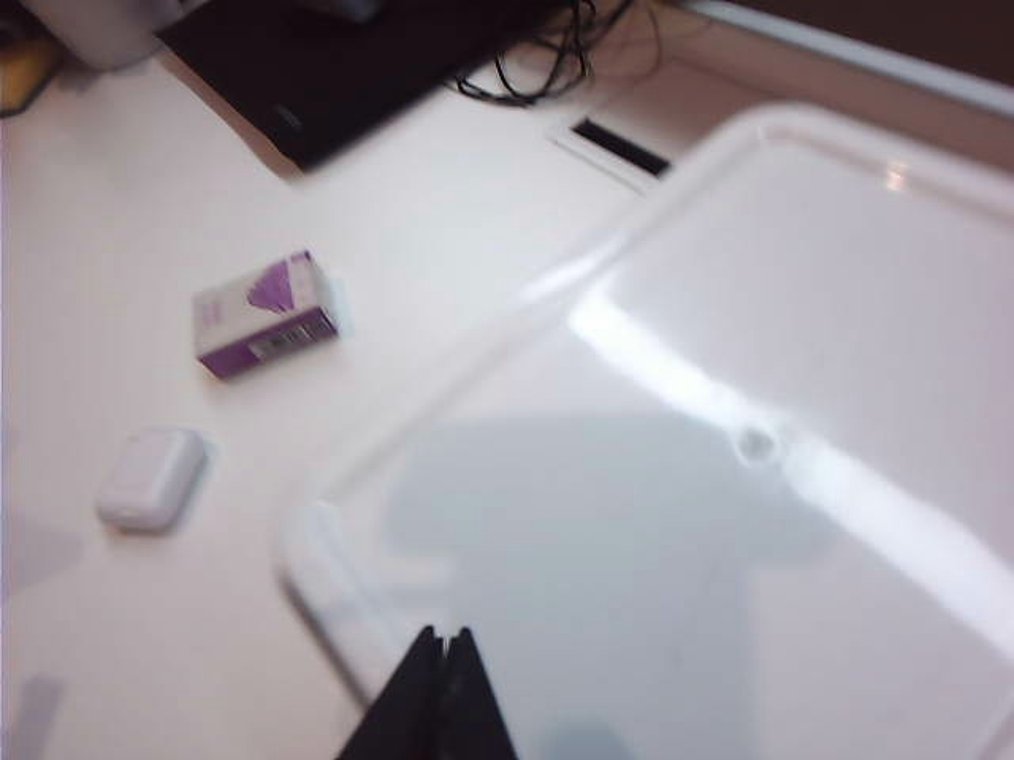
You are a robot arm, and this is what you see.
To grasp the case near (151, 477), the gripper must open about 4.1 cm.
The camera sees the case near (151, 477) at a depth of 36.2 cm.
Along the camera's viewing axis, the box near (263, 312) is 41.0 cm out.
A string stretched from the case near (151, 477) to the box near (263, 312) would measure 10.7 cm.
